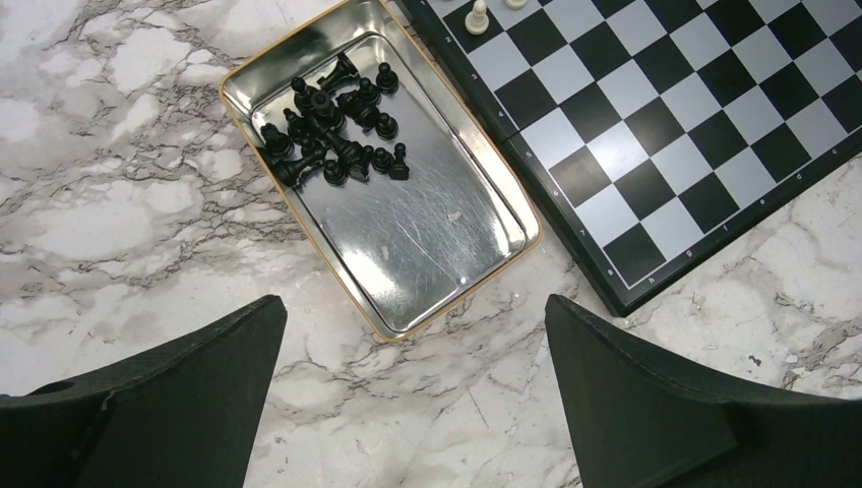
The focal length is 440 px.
- lateral offset of the board seen at (669, 111) from the gripper fingers? Reply in plain English.
- Close to 170 mm to the right.
- my fingertips and the white pawn seen at (480, 22), less than 140 mm apart?
- No.
- Please find the distance between the silver tray seen at (414, 238) and the gripper's fingertips. Reply in plain English.
- Distance is 157 mm.
